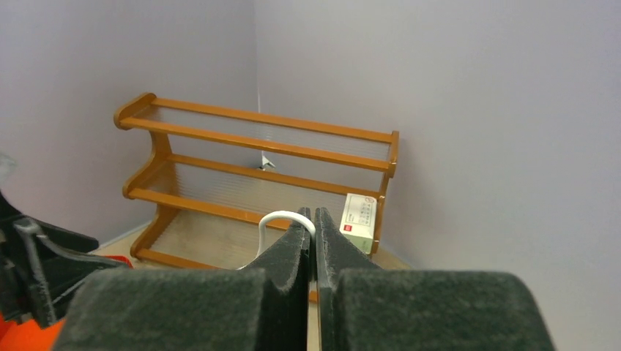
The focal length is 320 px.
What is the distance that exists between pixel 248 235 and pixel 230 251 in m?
0.060

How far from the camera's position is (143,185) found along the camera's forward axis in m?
0.634

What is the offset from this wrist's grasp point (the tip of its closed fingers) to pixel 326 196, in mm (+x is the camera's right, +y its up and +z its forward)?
(23, -16, 493)

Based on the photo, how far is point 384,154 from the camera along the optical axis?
21.92 inches

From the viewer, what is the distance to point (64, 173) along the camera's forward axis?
62.3cm

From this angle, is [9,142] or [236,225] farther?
[236,225]

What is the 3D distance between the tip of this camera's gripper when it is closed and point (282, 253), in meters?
0.061

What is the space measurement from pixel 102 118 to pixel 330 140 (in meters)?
0.455

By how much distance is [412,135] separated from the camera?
56.1 cm

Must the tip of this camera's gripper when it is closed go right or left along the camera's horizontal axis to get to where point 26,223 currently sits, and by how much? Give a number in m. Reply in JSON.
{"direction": "left", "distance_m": 0.237}

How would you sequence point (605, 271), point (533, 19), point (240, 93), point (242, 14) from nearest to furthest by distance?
point (533, 19) → point (605, 271) → point (242, 14) → point (240, 93)

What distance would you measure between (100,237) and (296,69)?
0.598 metres

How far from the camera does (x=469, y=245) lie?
574 millimetres

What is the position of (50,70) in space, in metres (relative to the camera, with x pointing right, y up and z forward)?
(-0.451, 0.187, 0.533)

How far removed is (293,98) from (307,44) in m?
0.141

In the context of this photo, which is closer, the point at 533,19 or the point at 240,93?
the point at 533,19

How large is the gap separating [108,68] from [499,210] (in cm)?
73.5

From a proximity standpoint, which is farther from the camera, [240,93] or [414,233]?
[240,93]

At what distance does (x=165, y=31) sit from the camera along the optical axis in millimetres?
629

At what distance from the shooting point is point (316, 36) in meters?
0.625

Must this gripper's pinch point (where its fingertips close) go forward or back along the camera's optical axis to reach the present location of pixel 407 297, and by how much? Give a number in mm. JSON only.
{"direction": "back", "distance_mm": 117}

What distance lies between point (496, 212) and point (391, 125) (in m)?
0.229

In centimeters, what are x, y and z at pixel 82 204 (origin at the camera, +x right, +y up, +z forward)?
(-50.0, -5.1, 67.3)

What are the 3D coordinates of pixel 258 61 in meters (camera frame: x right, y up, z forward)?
(-0.147, 0.301, 0.798)

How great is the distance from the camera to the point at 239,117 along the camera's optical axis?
1.933ft

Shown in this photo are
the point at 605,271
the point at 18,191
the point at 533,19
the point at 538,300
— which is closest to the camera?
the point at 533,19

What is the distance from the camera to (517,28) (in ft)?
1.264
